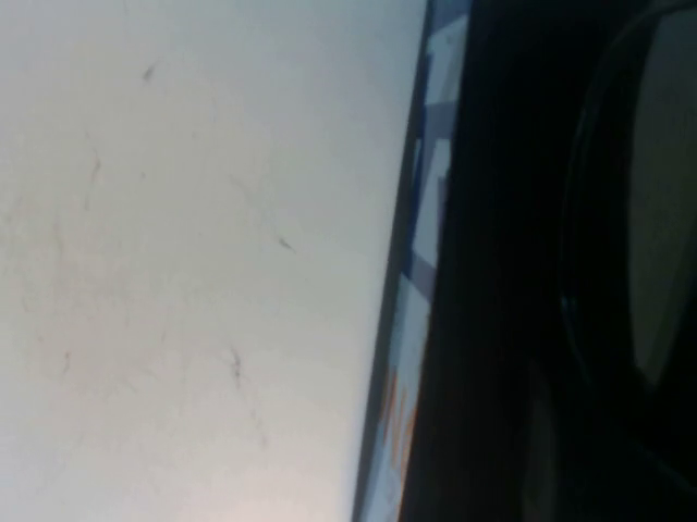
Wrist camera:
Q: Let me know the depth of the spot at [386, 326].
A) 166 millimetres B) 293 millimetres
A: A)
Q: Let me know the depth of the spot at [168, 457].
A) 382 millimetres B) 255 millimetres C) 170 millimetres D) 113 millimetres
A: C)
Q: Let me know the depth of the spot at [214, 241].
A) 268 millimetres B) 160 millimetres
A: B)
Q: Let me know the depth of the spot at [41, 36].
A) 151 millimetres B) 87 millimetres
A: A)
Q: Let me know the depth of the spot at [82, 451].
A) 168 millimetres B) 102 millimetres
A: A)
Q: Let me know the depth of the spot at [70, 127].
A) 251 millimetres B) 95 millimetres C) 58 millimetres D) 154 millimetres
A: D)
